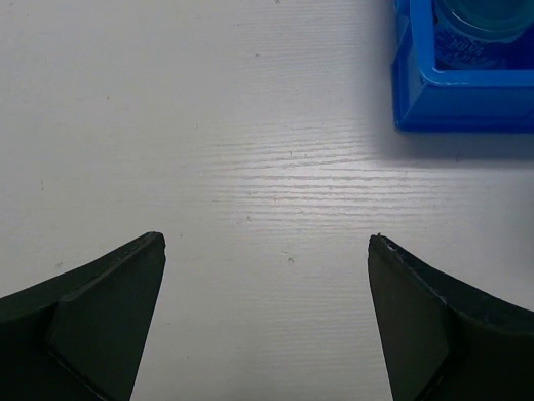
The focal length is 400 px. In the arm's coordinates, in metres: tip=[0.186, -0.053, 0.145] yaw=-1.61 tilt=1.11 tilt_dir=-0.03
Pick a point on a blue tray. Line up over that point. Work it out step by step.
Blue tray: pixel (529, 96)
Spot straight below the gripper: (276, 265)
Error right in the picture ≈ 0.150 m
Error up in the picture ≈ 0.094 m
Picture right, in the arm's axes = (cos(yaw), sin(yaw)) = (cos(-1.61), sin(-1.61)) = (-0.039, -0.999)
Picture up, in the arm's axes = (-sin(yaw), cos(yaw)) = (0.999, -0.039)
Move = error right × picture right + error up × picture up = 0.150 × (-0.039, -0.999) + 0.094 × (0.999, -0.039) = (0.088, -0.154) m
New position = tip + move = (0.186, -0.053) + (0.088, -0.154) = (0.274, -0.207) m
Distance to move = √(0.088² + (-0.154)²) = 0.177 m
Lined up already (within 0.02 m)? 0.177 ≥ 0.02, so no
